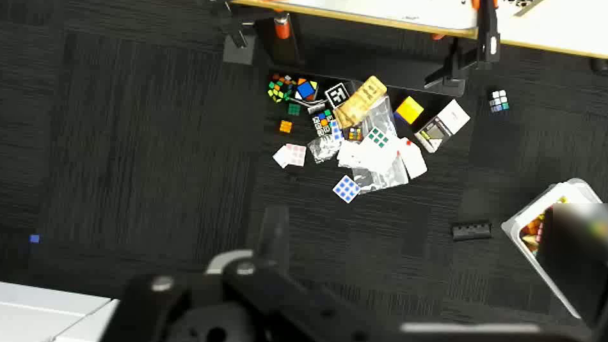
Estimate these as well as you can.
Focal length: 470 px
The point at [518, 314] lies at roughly 1.42 m from the camera.
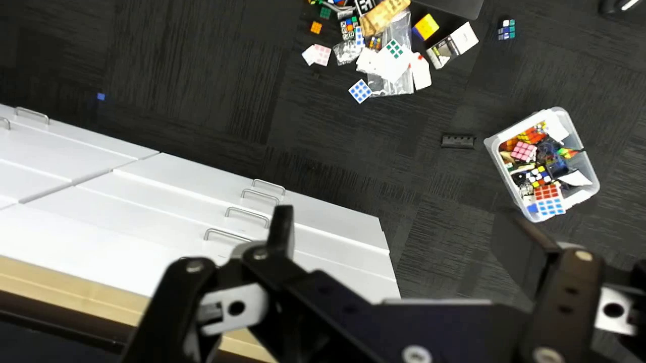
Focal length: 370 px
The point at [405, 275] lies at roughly 1.51 m from the camera.
